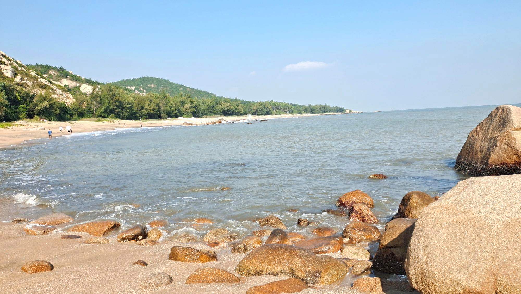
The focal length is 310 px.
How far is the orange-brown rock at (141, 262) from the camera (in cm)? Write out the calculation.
Edge pixels: (133, 262), (147, 265)
True size ≈ 32.0 cm
Size in pixels = √((147 - 133)² + (265 - 262)²) = 14 px
Depth = focal length · true size / size in pixels = 310 · 32.0 / 14 = 708.6 cm
